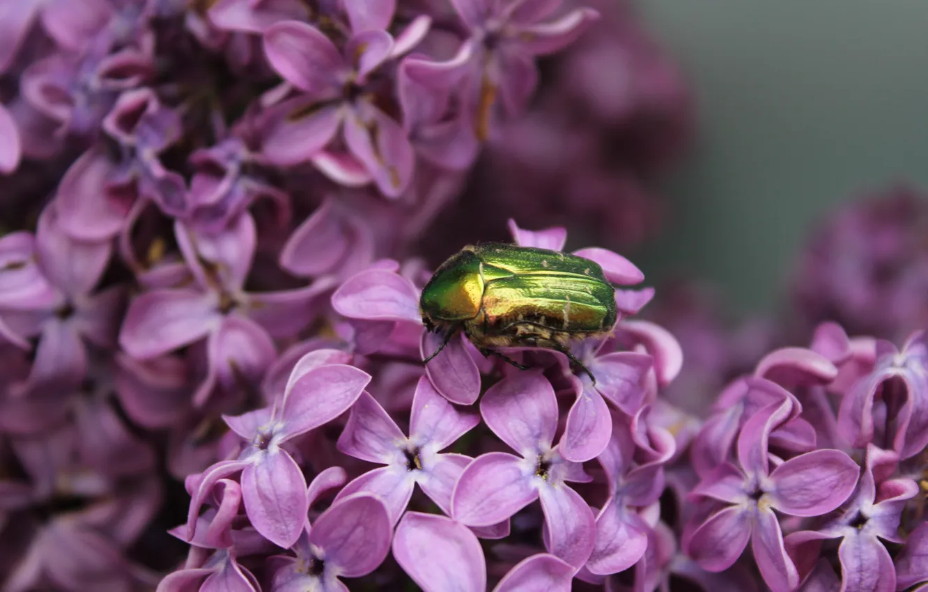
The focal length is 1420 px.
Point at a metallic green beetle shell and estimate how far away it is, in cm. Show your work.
Location: (517, 297)
Edges: (423, 293), (614, 301)
Apparent span = sqrt((614 - 423)^2 + (301 - 293)^2) = 191 px
Physical span ≈ 1.6 cm
Distance = focal length * physical span / apparent span = 1420 * 1.6 / 191 = 11.9 cm
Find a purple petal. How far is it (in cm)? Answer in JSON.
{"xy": [167, 321], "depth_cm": 13.4}
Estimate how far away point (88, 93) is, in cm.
13.6
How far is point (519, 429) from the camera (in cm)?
11.7
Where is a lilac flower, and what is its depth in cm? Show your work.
Location: (217, 309)
Edges: (120, 338), (320, 283)
Apparent span = sqrt((320 - 120)^2 + (338 - 283)^2) = 207 px
Physical span ≈ 2.0 cm
Distance = focal length * physical span / apparent span = 1420 * 2.0 / 207 = 13.7 cm
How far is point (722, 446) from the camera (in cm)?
12.6
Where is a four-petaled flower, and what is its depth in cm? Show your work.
Location: (529, 471)
Edges: (499, 382), (570, 563)
Apparent span = sqrt((570 - 499)^2 + (563 - 382)^2) = 194 px
Physical span ≈ 1.6 cm
Distance = focal length * physical span / apparent span = 1420 * 1.6 / 194 = 11.7 cm
